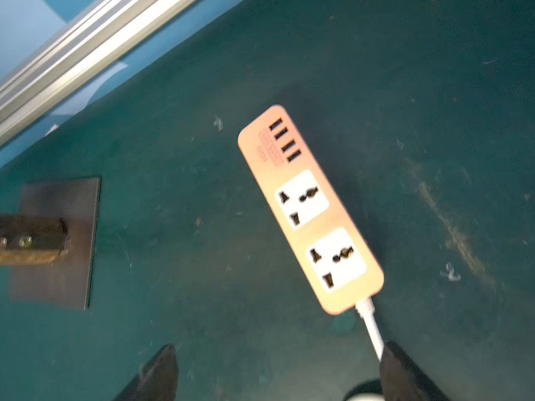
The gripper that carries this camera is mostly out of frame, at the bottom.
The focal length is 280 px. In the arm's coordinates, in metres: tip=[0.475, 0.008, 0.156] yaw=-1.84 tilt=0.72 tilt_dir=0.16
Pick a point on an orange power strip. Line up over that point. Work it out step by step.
Orange power strip: pixel (309, 210)
Spot straight below the gripper: (334, 311)
Offset right in the picture ~ -0.017 m
Offset up in the picture ~ 0.069 m
Picture right, in the arm's axes = (cos(yaw), sin(yaw)) = (cos(-1.84), sin(-1.84)) = (-0.266, -0.964)
Picture up, in the arm's axes = (-sin(yaw), cos(yaw)) = (0.964, -0.266)
Move = offset right * picture right + offset up * picture up = -0.017 * (-0.266, -0.964) + 0.069 * (0.964, -0.266) = (0.071, -0.002) m
Goal = tip + move = (0.475, 0.008) + (0.071, -0.002) = (0.546, 0.006) m
Length of the move = sqrt(0.071**2 + (-0.002)**2) = 0.071 m
Lined up before moving (within 0.02 m)? 0.071 >= 0.02, so no
